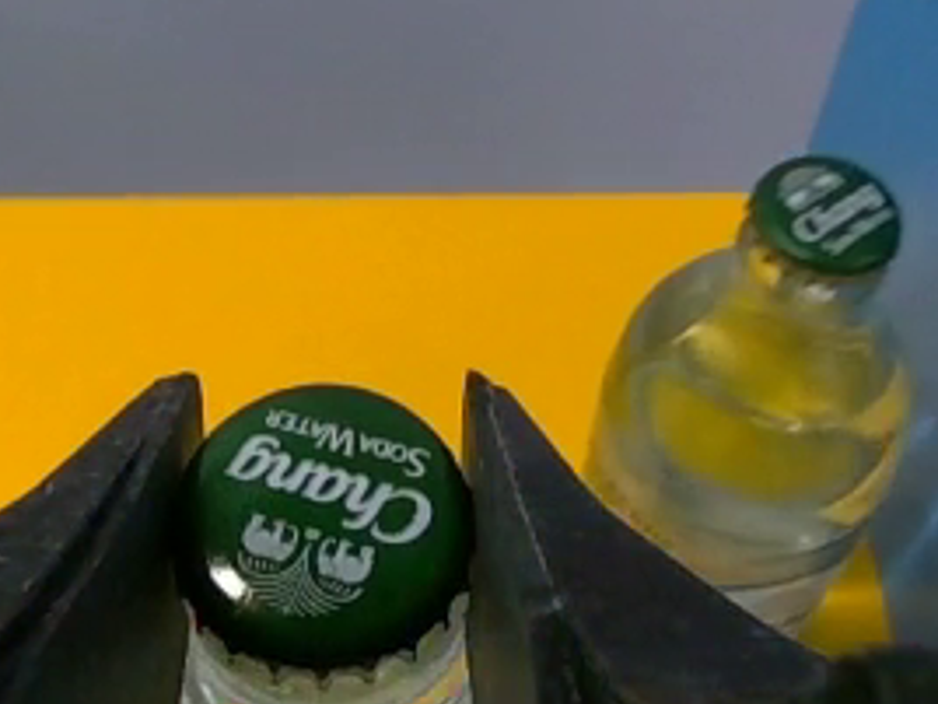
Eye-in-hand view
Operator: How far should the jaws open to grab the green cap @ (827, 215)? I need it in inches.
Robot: 1.0
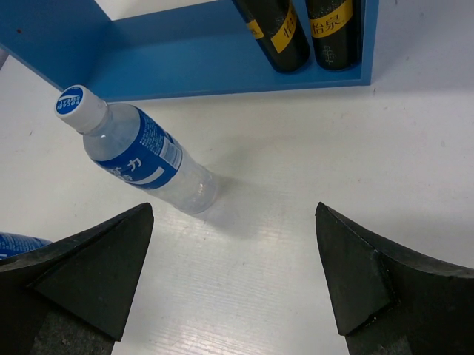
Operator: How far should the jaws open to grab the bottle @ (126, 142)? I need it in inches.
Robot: 2.4
